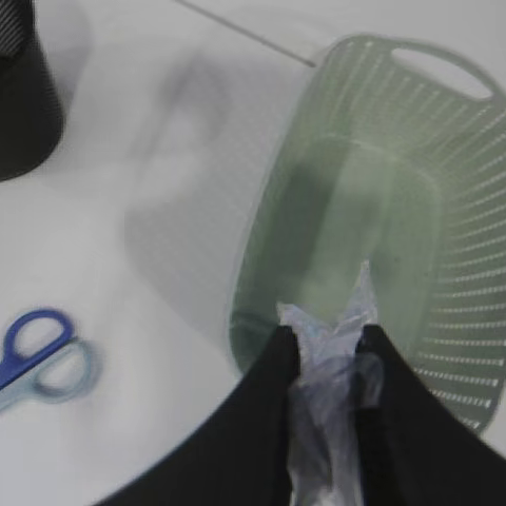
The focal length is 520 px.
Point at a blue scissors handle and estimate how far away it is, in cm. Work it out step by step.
Pixel: (14, 366)
Edges: (9, 328), (35, 366)
Apparent span = √((35 - 9)² + (366 - 328)²) = 46 px
Actual span ≈ 2.6 cm
Distance from the camera = focal length · actual span / apparent span = 520 · 2.6 / 46 = 29.4 cm
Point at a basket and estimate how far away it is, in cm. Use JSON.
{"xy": [409, 174], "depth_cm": 38.6}
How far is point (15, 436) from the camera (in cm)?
27.8
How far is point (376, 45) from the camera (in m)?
0.30
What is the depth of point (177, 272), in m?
0.32
